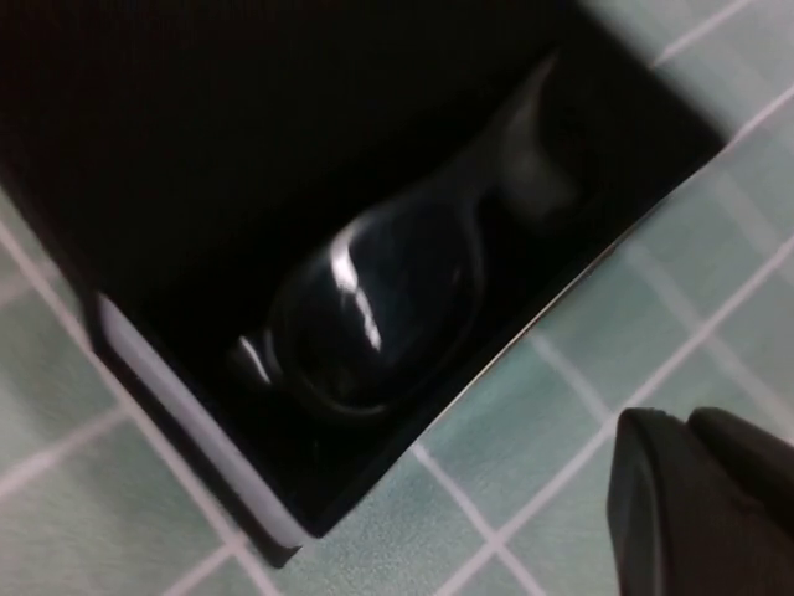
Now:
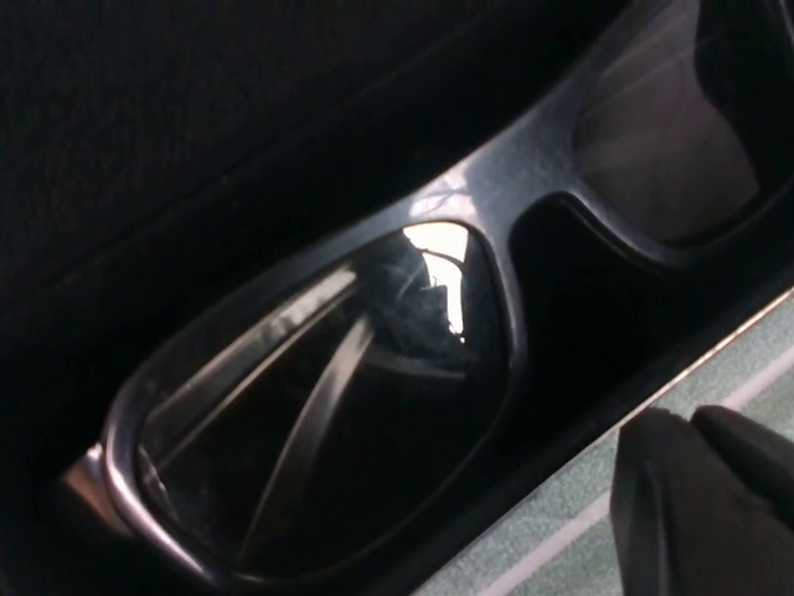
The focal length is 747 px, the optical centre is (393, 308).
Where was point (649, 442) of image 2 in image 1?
on the gripper
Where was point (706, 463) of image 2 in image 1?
on the gripper
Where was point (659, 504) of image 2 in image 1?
on the gripper
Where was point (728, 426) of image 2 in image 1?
on the gripper
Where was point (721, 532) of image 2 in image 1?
on the gripper
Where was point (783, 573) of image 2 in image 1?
on the gripper
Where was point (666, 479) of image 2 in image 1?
on the gripper
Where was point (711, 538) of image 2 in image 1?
on the gripper
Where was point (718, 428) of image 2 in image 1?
on the gripper
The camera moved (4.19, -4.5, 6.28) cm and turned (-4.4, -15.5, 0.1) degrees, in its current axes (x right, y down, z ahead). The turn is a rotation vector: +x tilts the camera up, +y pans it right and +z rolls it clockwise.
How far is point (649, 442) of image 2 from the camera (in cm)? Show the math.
Same point in image 1: it moves with the camera, so can't triangulate
Estimated depth: about 10.1 cm
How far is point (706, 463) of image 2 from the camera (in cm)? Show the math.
Same point in image 1: it moves with the camera, so can't triangulate
Estimated depth: about 9.3 cm
